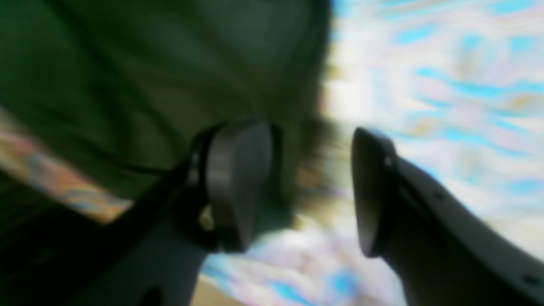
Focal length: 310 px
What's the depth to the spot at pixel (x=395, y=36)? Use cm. Roughly 12.9 cm.
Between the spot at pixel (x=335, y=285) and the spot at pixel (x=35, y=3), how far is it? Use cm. It's about 19.5 cm.
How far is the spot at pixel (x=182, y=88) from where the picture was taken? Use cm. Around 14.0 cm.
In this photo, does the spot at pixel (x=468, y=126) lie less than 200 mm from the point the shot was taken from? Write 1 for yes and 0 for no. 1
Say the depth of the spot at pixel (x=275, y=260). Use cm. Maybe 16.6 cm.
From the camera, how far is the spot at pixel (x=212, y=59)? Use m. 0.138 m from the camera.
